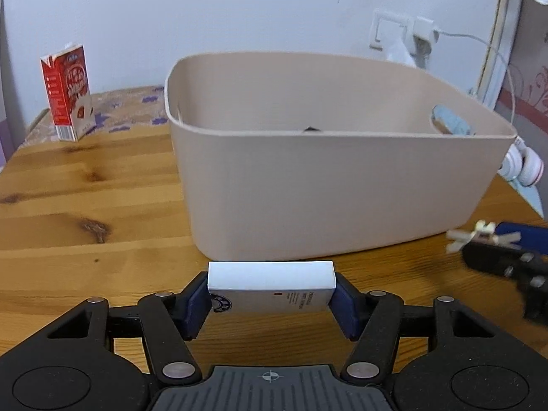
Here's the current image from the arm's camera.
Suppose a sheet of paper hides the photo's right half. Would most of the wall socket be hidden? yes
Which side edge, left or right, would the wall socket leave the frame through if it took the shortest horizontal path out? right
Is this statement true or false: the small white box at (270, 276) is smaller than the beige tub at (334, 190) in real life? true
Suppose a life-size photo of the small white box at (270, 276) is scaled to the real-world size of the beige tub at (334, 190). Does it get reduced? no
